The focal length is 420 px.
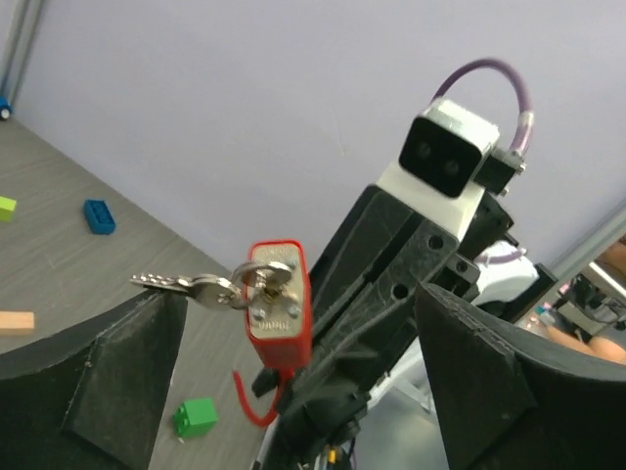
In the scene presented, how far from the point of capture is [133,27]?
71.8 cm

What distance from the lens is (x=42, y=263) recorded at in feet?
1.912

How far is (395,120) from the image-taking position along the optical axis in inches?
27.65

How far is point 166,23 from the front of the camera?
0.707 meters

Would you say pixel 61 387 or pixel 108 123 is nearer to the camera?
pixel 61 387

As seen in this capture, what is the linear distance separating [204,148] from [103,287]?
1.011 feet

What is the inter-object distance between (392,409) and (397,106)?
21.51 inches

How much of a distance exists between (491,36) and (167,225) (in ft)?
2.142

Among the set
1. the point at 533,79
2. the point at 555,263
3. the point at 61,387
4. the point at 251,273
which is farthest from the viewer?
the point at 555,263

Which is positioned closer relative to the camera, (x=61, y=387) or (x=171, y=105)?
(x=61, y=387)

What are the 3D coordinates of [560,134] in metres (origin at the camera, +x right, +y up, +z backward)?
(0.389, 0.157, -0.666)

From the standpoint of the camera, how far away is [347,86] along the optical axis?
69.5cm

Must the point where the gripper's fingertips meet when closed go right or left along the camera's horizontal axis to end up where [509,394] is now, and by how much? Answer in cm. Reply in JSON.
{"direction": "right", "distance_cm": 4.4}

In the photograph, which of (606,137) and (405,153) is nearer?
(405,153)

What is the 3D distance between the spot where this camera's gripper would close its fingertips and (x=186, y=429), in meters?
0.437

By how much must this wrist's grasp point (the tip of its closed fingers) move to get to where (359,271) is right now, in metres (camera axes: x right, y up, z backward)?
(0.029, 0.000, -0.064)

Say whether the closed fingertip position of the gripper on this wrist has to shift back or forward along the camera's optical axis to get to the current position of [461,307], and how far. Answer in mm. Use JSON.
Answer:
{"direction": "back", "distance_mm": 37}

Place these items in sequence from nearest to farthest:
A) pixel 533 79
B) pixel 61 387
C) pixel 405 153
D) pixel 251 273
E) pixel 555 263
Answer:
1. pixel 61 387
2. pixel 251 273
3. pixel 405 153
4. pixel 533 79
5. pixel 555 263

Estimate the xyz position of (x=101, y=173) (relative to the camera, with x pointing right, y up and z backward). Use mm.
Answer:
(-418, 121, -823)

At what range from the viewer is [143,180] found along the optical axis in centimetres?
82.1

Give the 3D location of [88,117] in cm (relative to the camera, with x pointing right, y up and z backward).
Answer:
(-42.8, 22.3, -79.4)

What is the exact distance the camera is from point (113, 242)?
69.5 centimetres

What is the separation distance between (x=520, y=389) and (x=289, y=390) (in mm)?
109

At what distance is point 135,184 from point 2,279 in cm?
33.9

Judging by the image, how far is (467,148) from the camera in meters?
0.215

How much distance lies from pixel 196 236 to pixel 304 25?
1.428 feet

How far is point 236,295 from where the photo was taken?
12.1 cm
